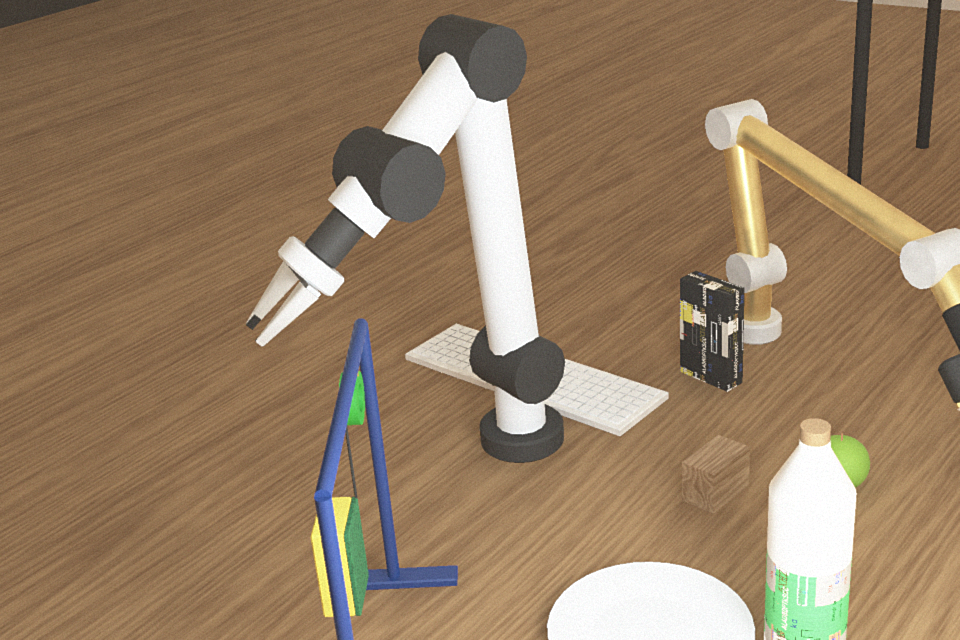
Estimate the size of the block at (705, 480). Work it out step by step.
Real size ≈ 11.4 cm
Edges: (682, 500), (748, 446)
Size in the image = √((748 − 682)² + (500 − 446)²) = 85 px
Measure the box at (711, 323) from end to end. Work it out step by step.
Real size ≈ 17.3 cm
Edges: (710, 384), (712, 276)
Size in the image = √((712 − 710)² + (384 − 276)²) = 108 px
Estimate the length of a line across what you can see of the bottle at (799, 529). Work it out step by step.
Real size ≈ 8.5 cm
Edges: (768, 528), (853, 531)
Size in the image = √((853 − 768)² + (531 − 528)²) = 85 px
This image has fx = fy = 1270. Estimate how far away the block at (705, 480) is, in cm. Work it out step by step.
Distance from the camera = focal length × real size / size in the image = 1270 × 11.4 / 85 = 170.3 cm
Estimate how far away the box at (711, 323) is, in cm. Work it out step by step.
Distance from the camera = focal length × real size / size in the image = 1270 × 17.3 / 108 = 203.4 cm
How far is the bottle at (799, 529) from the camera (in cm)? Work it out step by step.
Distance from the camera = focal length × real size / size in the image = 1270 × 8.5 / 85 = 127.0 cm
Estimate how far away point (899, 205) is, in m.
2.56
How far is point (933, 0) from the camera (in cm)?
268.9
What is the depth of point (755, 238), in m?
2.04
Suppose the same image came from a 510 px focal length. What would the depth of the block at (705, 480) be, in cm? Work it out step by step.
Distance from the camera = focal length × real size / size in the image = 510 × 11.4 / 85 = 68.4 cm
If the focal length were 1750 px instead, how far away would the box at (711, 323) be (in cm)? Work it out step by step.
Distance from the camera = focal length × real size / size in the image = 1750 × 17.3 / 108 = 280.3 cm
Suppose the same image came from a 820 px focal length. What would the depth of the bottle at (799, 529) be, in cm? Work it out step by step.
Distance from the camera = focal length × real size / size in the image = 820 × 8.5 / 85 = 82.0 cm
